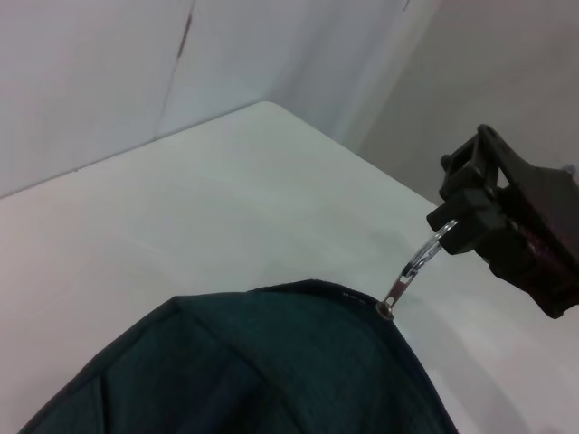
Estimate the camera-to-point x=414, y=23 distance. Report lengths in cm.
Around 130.8cm
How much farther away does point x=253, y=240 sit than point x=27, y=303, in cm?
Around 15.7cm
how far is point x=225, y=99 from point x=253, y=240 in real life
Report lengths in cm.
Around 22.9cm
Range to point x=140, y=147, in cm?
Around 59.7cm
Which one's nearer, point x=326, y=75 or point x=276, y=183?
Point x=276, y=183
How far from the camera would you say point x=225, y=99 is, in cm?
Around 70.2cm
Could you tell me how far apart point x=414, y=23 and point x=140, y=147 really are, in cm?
Around 93.1cm
